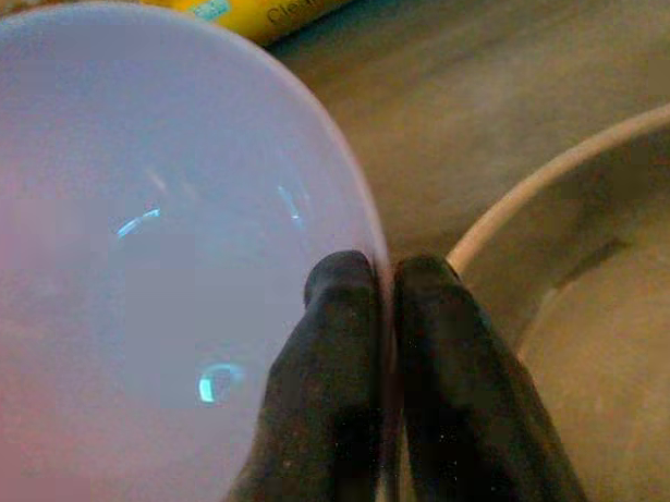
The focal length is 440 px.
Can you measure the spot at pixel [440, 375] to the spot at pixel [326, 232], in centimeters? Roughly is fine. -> Best guess: 5 cm.
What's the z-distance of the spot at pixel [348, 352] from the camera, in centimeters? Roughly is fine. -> Looks like 6 cm.
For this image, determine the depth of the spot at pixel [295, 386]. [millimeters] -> Its depth is about 61 mm.
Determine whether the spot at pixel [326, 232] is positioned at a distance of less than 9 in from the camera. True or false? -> true
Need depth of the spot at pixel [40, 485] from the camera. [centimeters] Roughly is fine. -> It's 13 cm away.
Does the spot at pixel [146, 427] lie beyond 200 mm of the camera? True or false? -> false
